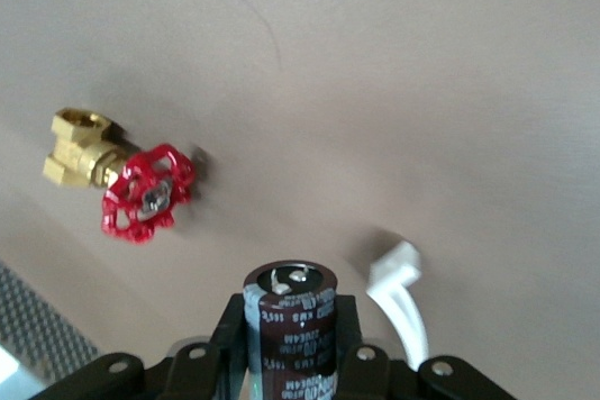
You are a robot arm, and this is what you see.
<question>If you sort the capacitor seen at column 289, row 294 and the red handwheel seen at column 156, row 176 by x ascending, which is at index 0, the capacitor seen at column 289, row 294 or the red handwheel seen at column 156, row 176?
A: the red handwheel
B: the capacitor</question>
<answer>A</answer>
<question>For an observer way out past the red handwheel seen at column 156, row 176 and the capacitor seen at column 289, row 294, facing the camera, which would be the foreground object, the capacitor seen at column 289, row 294 or the red handwheel seen at column 156, row 176?
A: the red handwheel
B: the capacitor</question>
<answer>A</answer>
<question>Tap the red handwheel seen at column 156, row 176 on its side nearest the capacitor seen at column 289, row 294. Does it scoot left or right as the camera sees it?
A: right
B: left</question>
<answer>B</answer>
